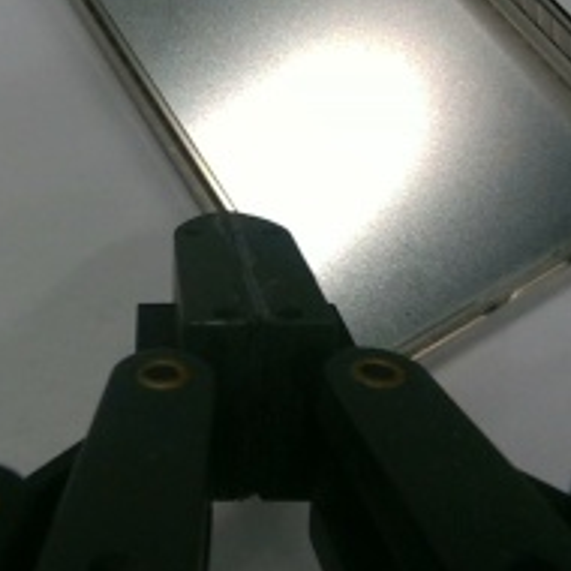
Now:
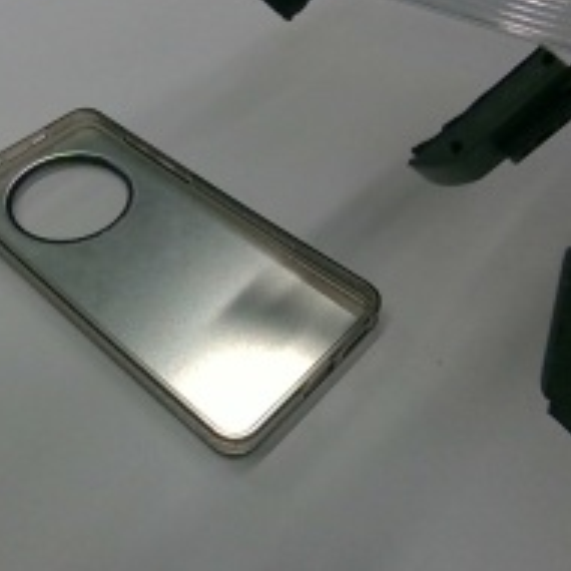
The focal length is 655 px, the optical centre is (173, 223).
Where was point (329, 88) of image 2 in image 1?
out of view
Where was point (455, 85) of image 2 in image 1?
out of view
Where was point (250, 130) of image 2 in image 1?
out of view
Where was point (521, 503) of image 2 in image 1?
out of view
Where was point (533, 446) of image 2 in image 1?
out of view
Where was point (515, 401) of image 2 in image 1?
out of view
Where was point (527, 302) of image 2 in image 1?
out of view
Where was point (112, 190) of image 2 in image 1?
out of view
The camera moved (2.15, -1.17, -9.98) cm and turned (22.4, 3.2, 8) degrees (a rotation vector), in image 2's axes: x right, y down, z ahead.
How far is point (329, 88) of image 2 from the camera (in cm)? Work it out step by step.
Same point in image 1: out of view, so can't triangulate
Depth ≈ 33.3 cm
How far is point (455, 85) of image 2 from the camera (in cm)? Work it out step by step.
Same point in image 1: out of view, so can't triangulate
Depth ≈ 32.8 cm
